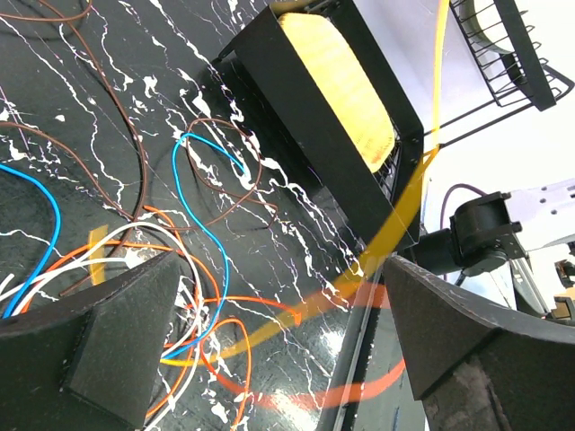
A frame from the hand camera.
Need depth of point 68,340 from the camera. Measure in centimeters. Return JSON.
=> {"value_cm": 7.1}
Give an estimate of the distance between point 97,52 and point 68,340. Measure in centimeters. Return JSON.
=> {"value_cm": 24.5}
i need the depth for point 208,158
Measure in centimeters. Return JSON.
=> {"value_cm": 29.3}
Pick the farther one: point 287,96 or point 97,52. Return JSON.
=> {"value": "point 287,96"}
Based on this photo, what's the distance between point 208,158 and point 137,259? Measure in centimeters. Return JSON.
=> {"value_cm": 11.1}
So how far away from us is point 137,259 in this picture? Measure in centimeters. Return JSON.
=> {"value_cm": 21.7}
Answer this for the image: point 163,34 closer to the camera than point 155,171? Return JSON.
=> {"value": false}
